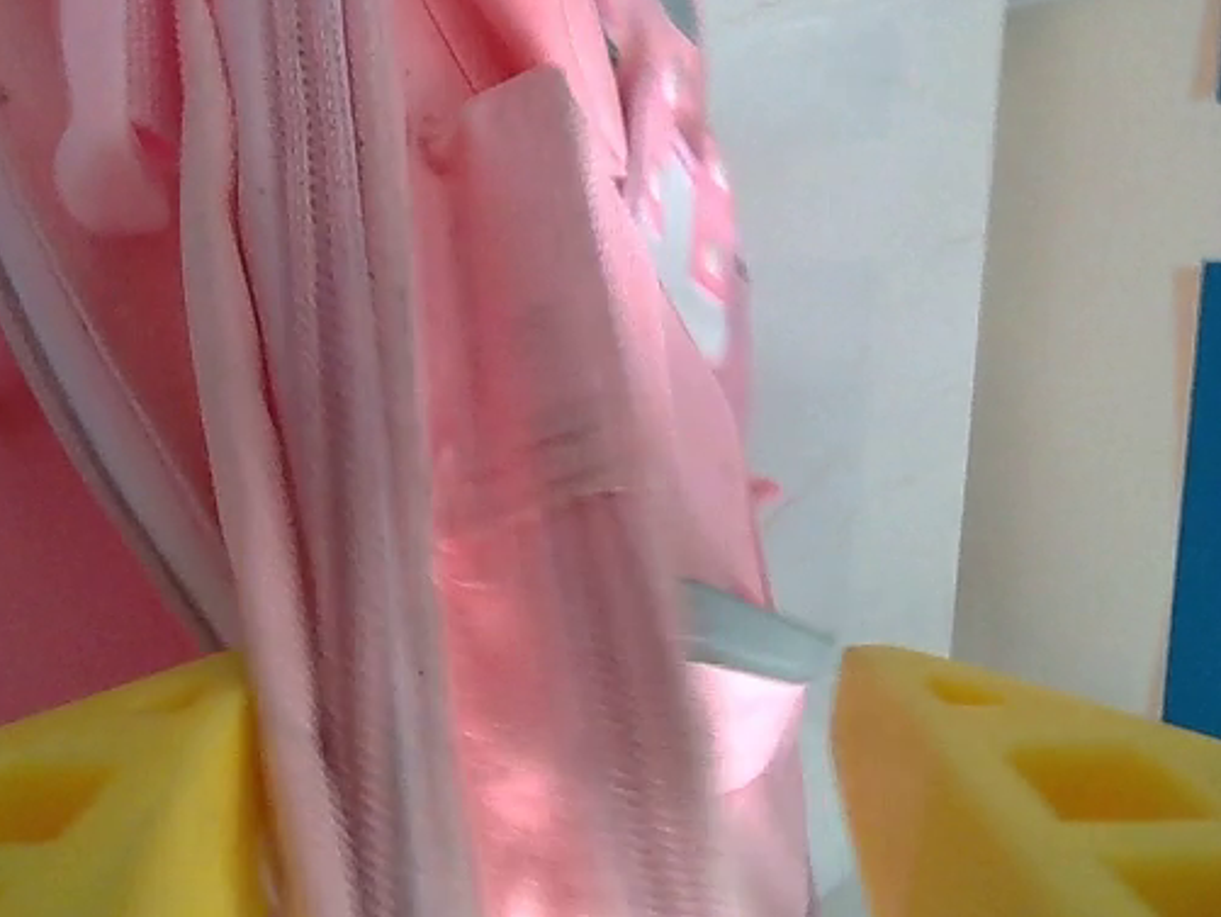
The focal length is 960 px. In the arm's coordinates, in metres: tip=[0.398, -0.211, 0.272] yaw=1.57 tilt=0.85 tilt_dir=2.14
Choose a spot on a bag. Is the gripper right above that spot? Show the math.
Bag: at (266, 297)
Going straight down, the gripper lands at: (566, 695)
Gap right in the image ≈ -0.025 m
Gap up in the image ≈ 0.039 m
Image right, in the arm's axes = (cos(yaw), sin(yaw)) = (cos(1.57), sin(1.57)) = (0.001, 1.000)
Image up, in the arm's axes = (-sin(yaw), cos(yaw)) = (-1.000, 0.001)
Move = gap right × image right + gap up × image up = -0.025 × (0.001, 1.000) + 0.039 × (-1.000, 0.001) = (-0.039, -0.025) m
New position = tip + move = (0.398, -0.211) + (-0.039, -0.025) = (0.359, -0.236) m
Length of the move = √((-0.039)² + (-0.025)²) = 0.046 m
Lined up (within 0.02 m)? 0.046 ≥ 0.02, so no
